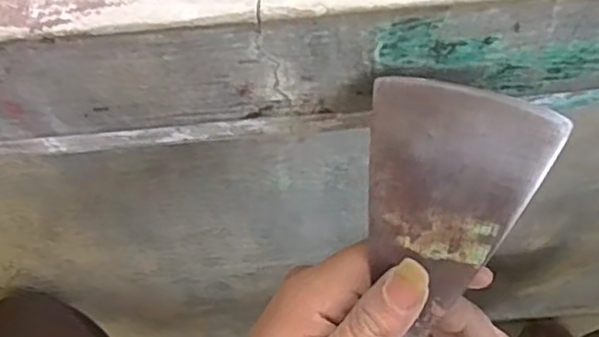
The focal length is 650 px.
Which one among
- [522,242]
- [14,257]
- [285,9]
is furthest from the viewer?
[522,242]

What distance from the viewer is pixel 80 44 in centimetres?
20.1

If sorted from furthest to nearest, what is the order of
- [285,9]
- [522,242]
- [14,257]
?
[522,242], [14,257], [285,9]

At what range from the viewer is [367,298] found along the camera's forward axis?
0.251 metres

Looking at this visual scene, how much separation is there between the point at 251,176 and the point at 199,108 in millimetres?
172

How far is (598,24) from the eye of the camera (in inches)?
8.33

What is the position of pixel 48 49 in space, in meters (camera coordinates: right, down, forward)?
(-0.075, -0.035, 0.201)

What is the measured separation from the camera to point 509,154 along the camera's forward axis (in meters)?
0.232

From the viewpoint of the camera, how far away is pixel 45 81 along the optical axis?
220 mm

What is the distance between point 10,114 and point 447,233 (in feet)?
0.540

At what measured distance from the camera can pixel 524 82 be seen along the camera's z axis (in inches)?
9.55

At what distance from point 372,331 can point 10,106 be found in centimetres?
15.2

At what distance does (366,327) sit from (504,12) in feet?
0.399

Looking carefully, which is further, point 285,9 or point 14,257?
point 14,257

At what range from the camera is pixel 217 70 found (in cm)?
22.1

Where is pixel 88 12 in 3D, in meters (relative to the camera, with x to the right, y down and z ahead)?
(-0.062, -0.046, 0.198)

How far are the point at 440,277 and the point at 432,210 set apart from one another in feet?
0.103

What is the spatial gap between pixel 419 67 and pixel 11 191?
296 mm

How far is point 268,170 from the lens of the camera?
0.408 metres

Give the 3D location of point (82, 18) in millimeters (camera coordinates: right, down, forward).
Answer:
(-64, -44, 198)

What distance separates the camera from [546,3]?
199 millimetres

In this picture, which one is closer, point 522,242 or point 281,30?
point 281,30
